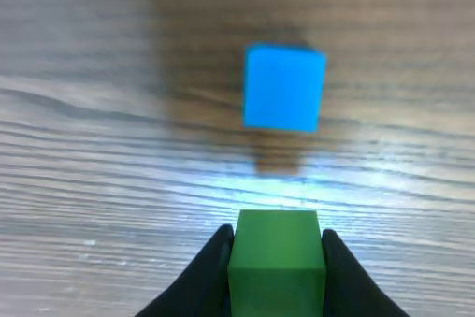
Depth estimate for the green cube near (277, 266), please.
Answer: The green cube near (277, 266) sits 3.1 inches from the camera.
How wide is the blue cube near (283, 86), for grasping purposes?
Answer: The blue cube near (283, 86) is roughly 1.1 inches across.
Estimate depth: the blue cube near (283, 86).
Answer: The distance from the camera to the blue cube near (283, 86) is 4.2 inches.
